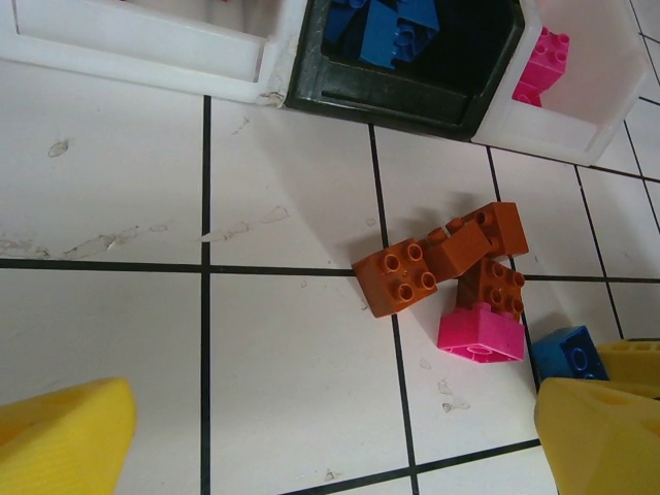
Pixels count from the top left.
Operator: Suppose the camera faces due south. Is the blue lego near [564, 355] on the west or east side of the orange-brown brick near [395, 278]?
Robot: West.
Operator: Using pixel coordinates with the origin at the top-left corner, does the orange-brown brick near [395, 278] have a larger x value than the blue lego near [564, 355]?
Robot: No.
